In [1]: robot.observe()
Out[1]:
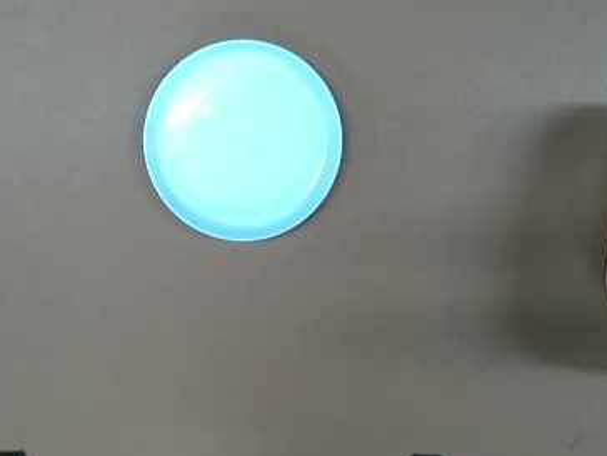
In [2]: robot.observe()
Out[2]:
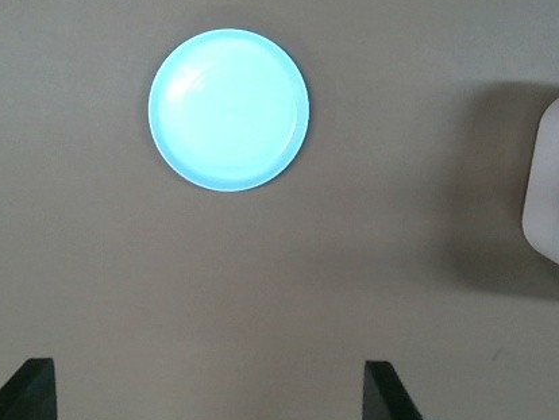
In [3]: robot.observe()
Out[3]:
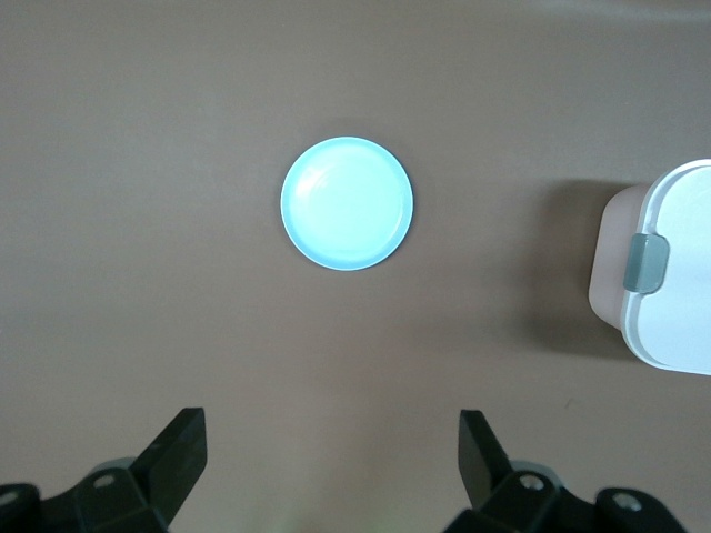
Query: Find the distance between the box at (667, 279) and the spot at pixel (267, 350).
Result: 0.527 meters or so.
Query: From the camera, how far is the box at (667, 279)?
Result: Looks like 0.472 meters.
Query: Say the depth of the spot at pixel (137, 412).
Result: Somewhere near 0.677 meters.
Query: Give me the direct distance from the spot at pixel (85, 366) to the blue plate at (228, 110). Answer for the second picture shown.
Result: Roughly 0.376 meters.
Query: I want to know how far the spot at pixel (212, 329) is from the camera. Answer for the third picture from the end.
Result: Roughly 0.642 meters from the viewpoint.
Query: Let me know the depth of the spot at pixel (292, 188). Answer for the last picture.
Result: Depth: 0.608 meters.
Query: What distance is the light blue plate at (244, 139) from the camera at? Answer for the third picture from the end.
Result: I'd estimate 0.615 meters.
